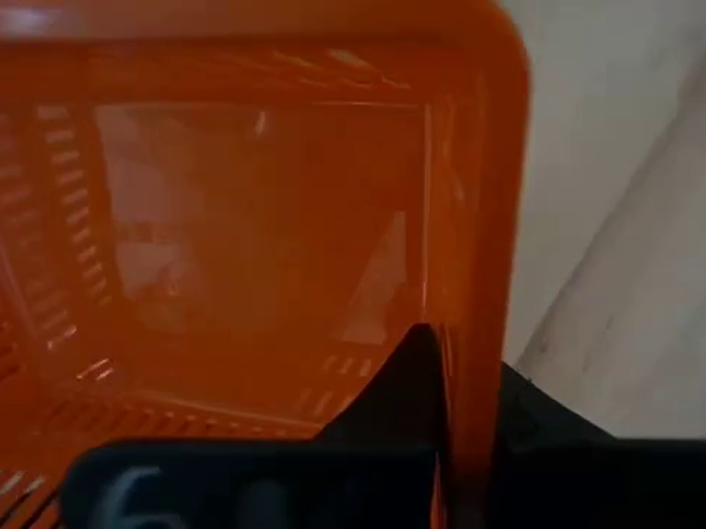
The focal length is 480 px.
Of the spot at (136, 398) and the spot at (346, 180), is the latter farther from the camera?
[1] No
[2] Yes
=> 1
Tell me the distance between the camera and the spot at (587, 25).
[1] 16.5 in
[2] 8.5 in
=> 2
What's the 3D distance the spot at (346, 180) to the spot at (353, 209), in inches?
=> 0.5 in.
20 in — is the spot at (703, 169) closer than that to the camera?
[1] No
[2] Yes
=> 2
How much distance separates the camera from the spot at (353, 209)?
[1] 7.5 in
[2] 16.0 in
=> 1
Can you tell how far the spot at (216, 276) is from the camera?
[1] 8.3 in
[2] 5.1 in
=> 1
